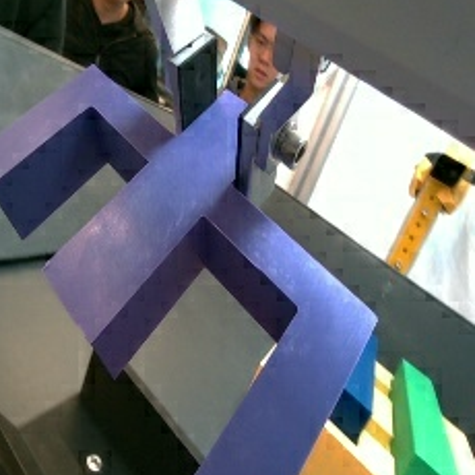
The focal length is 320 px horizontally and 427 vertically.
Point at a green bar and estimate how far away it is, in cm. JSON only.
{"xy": [426, 469], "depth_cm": 26.1}
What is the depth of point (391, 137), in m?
0.617
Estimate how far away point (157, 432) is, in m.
0.215
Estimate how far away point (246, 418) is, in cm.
8.6
